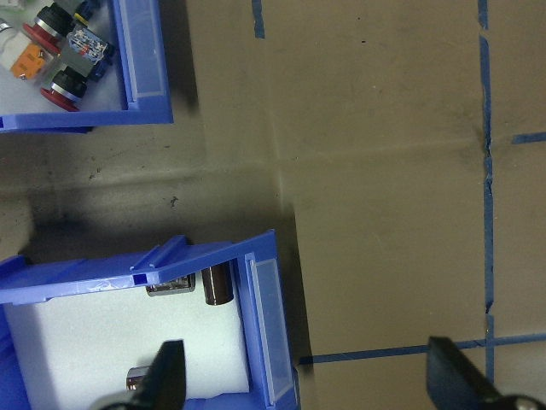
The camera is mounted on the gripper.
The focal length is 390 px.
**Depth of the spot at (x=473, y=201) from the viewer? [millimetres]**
448 millimetres

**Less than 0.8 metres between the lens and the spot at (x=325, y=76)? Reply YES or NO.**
YES

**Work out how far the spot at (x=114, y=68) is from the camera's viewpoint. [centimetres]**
40.7 centimetres

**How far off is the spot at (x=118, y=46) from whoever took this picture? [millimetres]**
406 millimetres

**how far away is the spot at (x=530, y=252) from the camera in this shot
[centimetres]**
45.7 centimetres

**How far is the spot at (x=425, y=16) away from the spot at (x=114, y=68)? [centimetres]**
33.0 centimetres

